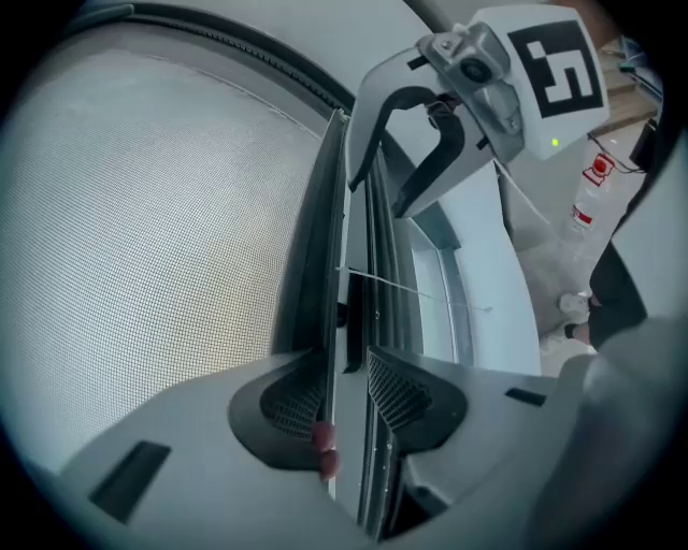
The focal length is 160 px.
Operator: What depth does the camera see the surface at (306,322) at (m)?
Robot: 0.101 metres
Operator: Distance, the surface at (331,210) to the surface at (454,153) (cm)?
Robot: 10.5 centimetres
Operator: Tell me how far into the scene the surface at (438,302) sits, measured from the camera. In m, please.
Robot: 0.656 metres
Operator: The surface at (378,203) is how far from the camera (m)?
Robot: 0.236 metres
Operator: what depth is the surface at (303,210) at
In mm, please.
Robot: 118 millimetres
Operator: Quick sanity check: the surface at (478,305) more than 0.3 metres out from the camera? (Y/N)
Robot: Y
